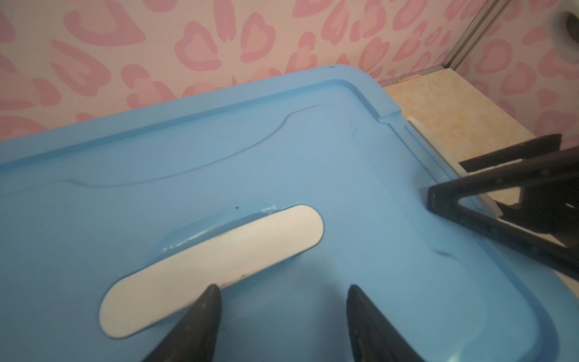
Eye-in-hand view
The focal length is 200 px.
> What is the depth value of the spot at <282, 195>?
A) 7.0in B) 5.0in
B
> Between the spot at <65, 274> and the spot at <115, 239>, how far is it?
0.9in
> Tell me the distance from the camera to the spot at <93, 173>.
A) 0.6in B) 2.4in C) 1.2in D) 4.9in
D
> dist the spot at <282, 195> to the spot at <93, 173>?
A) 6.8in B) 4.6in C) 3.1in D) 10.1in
B
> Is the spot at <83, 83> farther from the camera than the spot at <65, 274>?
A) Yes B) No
A
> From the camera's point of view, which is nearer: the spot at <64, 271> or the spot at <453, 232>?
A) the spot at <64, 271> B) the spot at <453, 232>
A
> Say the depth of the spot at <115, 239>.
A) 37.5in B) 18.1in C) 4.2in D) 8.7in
C
